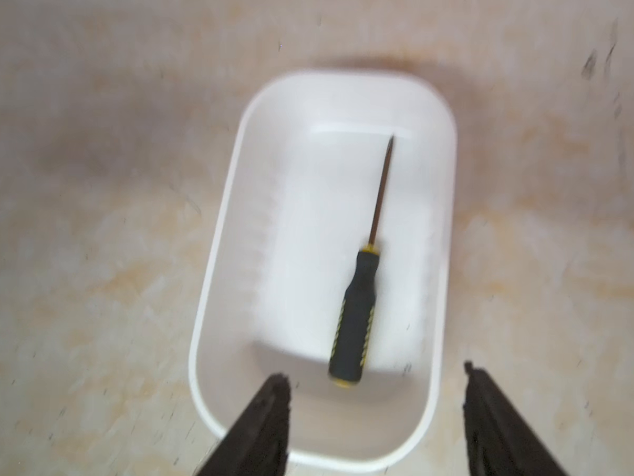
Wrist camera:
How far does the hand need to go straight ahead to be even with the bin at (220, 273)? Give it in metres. 0.14 metres.
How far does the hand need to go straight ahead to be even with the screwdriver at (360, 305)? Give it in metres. 0.14 metres.
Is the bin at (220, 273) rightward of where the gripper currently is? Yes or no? No.
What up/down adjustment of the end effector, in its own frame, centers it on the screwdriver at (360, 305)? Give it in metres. 0.10 metres down.
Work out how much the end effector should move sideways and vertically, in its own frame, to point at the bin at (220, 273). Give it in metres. 0.11 metres left, then 0.07 metres down.
